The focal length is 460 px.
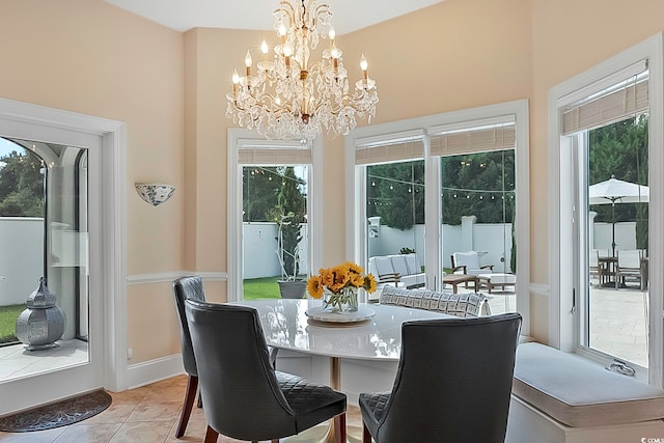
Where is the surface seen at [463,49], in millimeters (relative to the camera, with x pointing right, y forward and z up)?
(991, 3469, 1301)

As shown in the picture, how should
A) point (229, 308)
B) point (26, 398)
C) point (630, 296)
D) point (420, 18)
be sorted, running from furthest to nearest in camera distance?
1. point (420, 18)
2. point (26, 398)
3. point (630, 296)
4. point (229, 308)

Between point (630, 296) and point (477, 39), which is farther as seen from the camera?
point (477, 39)

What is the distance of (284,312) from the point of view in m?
2.81

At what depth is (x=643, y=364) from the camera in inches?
91.1

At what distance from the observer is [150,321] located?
12.6 feet

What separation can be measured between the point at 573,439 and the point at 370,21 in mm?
3348

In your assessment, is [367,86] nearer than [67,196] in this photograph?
Yes

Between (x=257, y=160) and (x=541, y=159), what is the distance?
231cm

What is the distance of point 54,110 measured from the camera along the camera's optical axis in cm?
319

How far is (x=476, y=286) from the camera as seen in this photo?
349 centimetres

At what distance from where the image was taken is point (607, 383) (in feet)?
6.61

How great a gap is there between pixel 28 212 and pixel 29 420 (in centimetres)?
139

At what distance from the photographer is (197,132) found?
4.01m

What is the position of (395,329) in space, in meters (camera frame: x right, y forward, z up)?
(0.32, 2.33, -0.55)

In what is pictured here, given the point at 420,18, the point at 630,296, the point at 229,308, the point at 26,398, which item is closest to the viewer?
the point at 229,308

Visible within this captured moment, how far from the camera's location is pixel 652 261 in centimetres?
209

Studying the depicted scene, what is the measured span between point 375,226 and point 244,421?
2418 millimetres

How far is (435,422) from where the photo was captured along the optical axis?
5.36 ft

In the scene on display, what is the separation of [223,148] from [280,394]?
2.63 m

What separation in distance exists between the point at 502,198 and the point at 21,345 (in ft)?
11.7

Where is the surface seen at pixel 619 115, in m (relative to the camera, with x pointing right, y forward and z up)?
(1.48, 2.36, 0.54)
